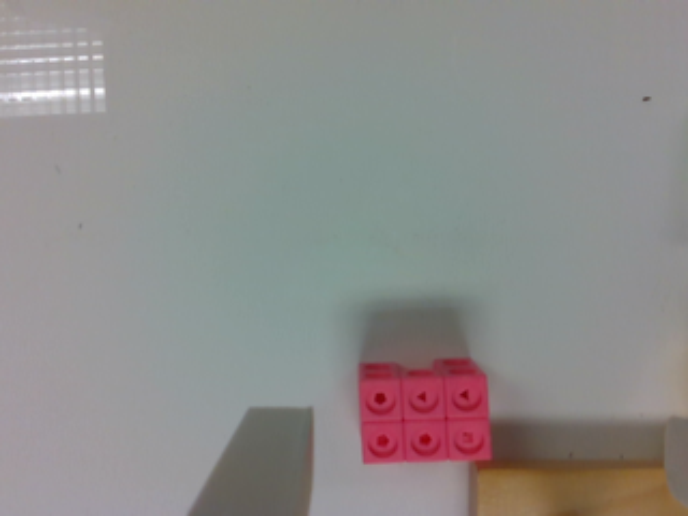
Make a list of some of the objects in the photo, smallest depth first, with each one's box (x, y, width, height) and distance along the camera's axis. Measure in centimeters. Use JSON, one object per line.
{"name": "pink cube block", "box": [434, 359, 54, 60], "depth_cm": 30.0}
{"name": "pink cube block", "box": [402, 370, 43, 51], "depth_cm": 30.1}
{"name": "pink cube block", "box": [359, 363, 43, 58], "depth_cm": 30.2}
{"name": "pink cube block", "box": [361, 421, 43, 43], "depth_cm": 30.3}
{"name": "pink cube block", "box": [404, 419, 43, 43], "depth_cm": 30.3}
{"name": "pink cube block", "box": [447, 419, 45, 41], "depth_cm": 30.4}
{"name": "wooden block", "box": [477, 460, 211, 56], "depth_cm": 32.1}

